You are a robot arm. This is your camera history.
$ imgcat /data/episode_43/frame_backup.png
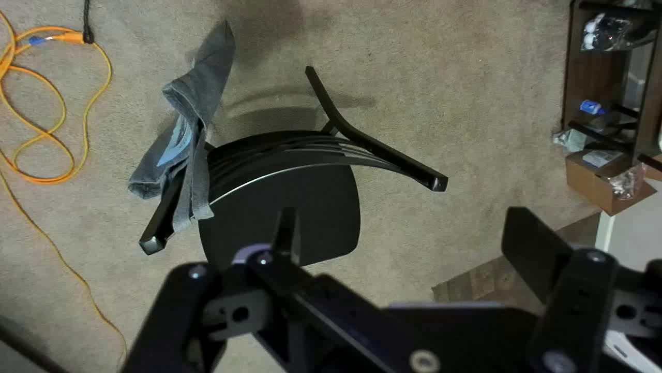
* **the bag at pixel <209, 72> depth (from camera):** 75cm
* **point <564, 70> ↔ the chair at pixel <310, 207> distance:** 136cm
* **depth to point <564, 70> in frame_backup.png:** 166cm
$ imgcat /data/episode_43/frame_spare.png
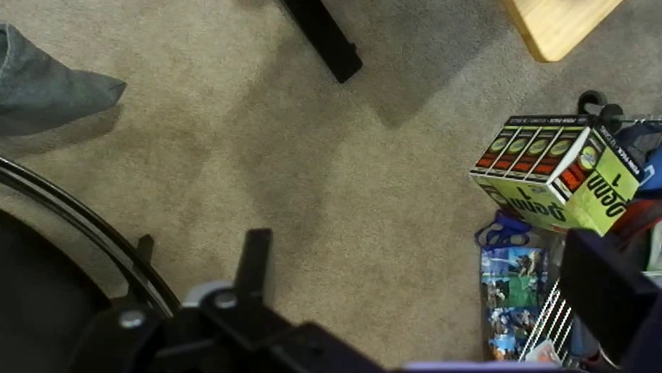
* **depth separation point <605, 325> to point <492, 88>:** 143cm
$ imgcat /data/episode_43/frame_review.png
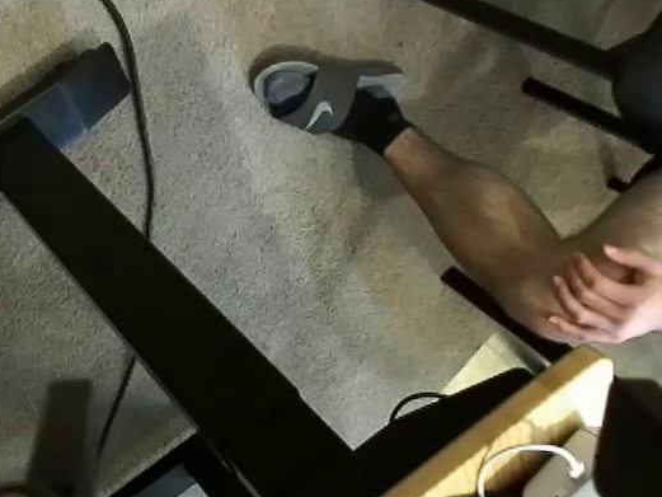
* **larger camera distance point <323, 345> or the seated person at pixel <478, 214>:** point <323, 345>
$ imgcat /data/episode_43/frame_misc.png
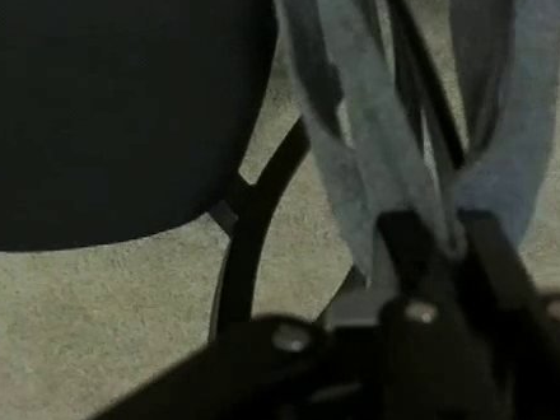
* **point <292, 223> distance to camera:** 123cm
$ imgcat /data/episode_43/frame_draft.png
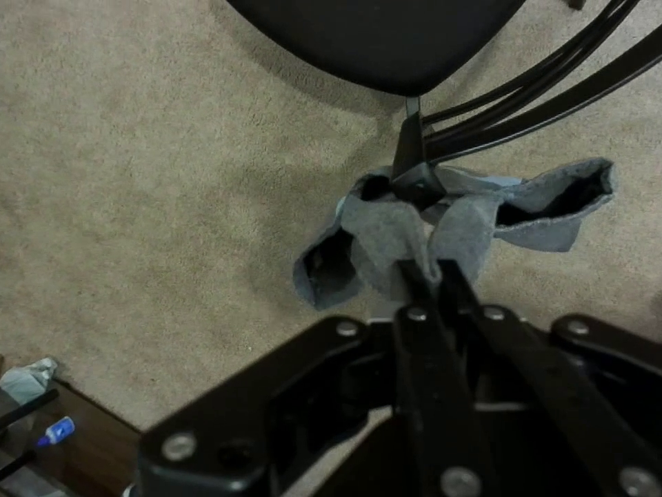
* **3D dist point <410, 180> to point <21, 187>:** 149cm
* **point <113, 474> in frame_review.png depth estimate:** 162cm
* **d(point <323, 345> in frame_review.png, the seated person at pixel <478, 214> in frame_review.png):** 60cm
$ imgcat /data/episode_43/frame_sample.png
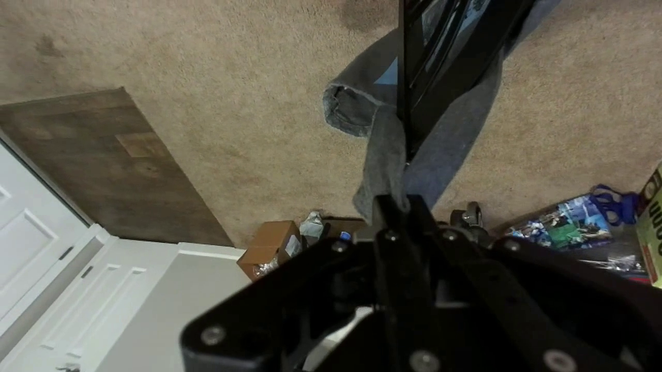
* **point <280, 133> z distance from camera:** 157cm
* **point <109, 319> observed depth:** 227cm
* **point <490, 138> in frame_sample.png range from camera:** 128cm
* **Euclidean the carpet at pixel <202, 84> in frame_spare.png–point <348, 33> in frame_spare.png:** 40cm
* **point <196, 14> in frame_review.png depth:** 127cm
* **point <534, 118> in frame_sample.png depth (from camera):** 119cm
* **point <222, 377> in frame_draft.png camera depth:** 138cm
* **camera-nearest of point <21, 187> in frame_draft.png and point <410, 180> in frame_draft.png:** point <410, 180> in frame_draft.png
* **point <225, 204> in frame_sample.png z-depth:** 208cm
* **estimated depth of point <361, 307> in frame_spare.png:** 149cm
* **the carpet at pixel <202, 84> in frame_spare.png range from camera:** 126cm
